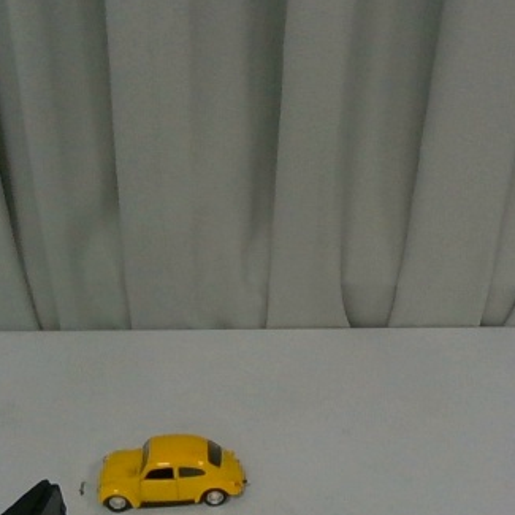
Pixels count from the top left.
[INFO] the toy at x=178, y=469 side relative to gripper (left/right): left
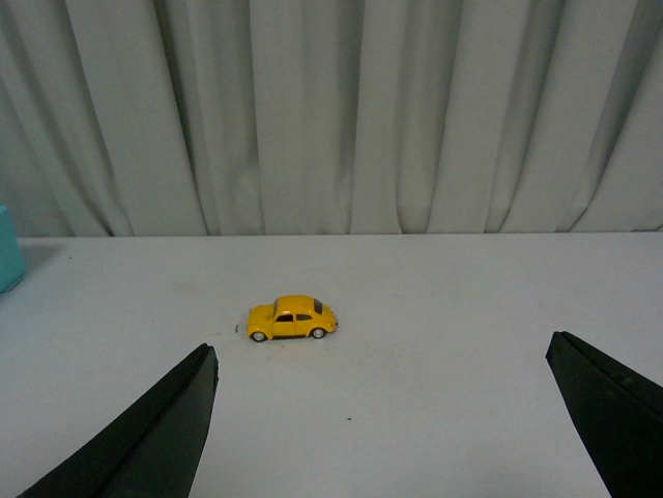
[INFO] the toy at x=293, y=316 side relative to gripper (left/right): left
